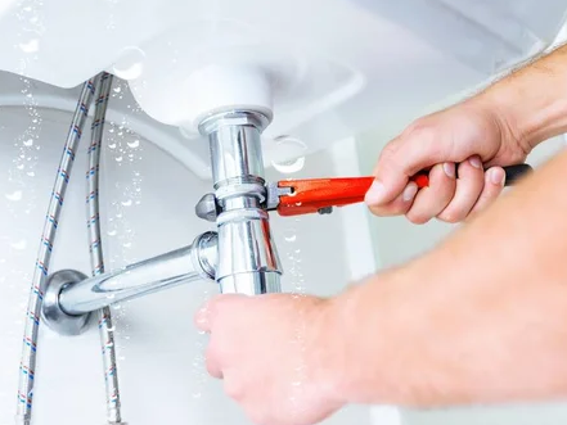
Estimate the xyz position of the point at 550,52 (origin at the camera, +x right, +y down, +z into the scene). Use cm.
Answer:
(19, -11, 53)

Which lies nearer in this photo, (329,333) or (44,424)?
(329,333)

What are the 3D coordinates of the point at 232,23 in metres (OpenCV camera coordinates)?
(-0.03, -0.10, 0.39)

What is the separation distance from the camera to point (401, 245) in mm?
670

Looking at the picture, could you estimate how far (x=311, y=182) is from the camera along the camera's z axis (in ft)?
1.44

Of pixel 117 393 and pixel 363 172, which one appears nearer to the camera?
pixel 117 393

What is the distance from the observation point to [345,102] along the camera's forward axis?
0.49m

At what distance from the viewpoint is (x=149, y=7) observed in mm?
363

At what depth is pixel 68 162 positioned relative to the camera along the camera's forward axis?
0.51 m

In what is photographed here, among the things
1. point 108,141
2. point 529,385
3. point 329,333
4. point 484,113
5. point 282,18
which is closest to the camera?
point 529,385

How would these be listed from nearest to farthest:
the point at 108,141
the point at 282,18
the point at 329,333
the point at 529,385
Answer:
the point at 529,385, the point at 329,333, the point at 282,18, the point at 108,141

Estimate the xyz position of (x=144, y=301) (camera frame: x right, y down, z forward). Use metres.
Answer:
(-0.11, 0.07, 0.60)

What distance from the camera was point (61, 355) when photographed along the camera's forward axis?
0.54 meters

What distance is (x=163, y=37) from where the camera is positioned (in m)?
0.39

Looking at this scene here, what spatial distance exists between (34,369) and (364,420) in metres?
0.35

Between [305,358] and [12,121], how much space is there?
366 millimetres

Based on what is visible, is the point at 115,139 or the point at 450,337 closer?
the point at 450,337

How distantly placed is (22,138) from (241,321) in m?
0.31

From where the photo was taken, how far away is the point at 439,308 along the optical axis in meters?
0.22

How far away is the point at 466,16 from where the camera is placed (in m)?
0.43

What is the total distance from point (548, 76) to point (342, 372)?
0.33 m

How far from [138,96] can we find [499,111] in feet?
0.81

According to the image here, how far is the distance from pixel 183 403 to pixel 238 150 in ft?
0.83
